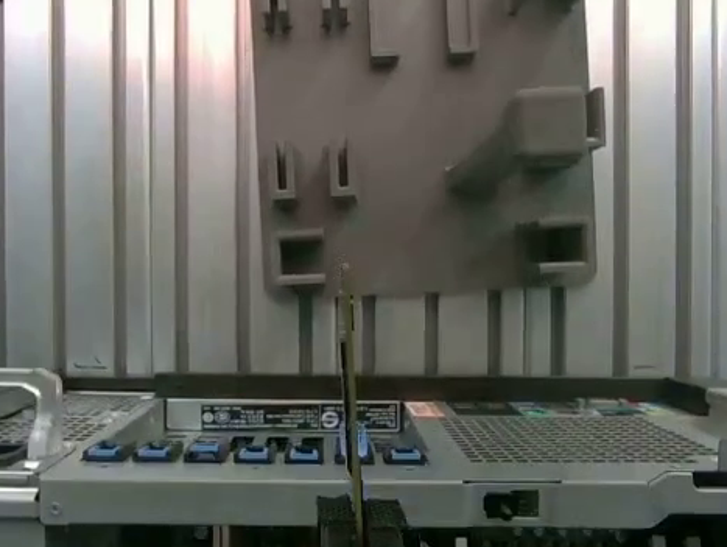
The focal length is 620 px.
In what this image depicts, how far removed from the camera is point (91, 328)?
0.38 meters

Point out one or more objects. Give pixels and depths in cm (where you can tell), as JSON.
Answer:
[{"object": "holder block", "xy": [430, 109], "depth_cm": 38.8}, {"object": "stick", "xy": [347, 357]}]

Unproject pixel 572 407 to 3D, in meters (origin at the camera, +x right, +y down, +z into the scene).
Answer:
(0.120, 0.078, 0.363)

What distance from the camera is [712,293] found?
40.3 cm

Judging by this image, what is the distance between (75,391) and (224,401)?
0.322 feet

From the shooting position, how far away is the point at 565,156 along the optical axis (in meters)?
0.26

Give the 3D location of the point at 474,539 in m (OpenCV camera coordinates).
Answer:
(0.066, 0.160, 0.370)

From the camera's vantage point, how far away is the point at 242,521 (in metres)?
0.22

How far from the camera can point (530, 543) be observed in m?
0.37

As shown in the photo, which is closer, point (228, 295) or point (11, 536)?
point (11, 536)

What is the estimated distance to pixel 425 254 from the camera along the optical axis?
0.39 metres

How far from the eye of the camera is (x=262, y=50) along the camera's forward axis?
1.260ft

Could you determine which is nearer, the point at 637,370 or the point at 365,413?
the point at 365,413

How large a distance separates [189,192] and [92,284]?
85mm

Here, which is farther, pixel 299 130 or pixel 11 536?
pixel 299 130

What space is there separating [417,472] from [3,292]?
29.8 centimetres

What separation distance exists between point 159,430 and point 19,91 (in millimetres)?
234

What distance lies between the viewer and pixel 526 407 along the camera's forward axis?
0.36 meters
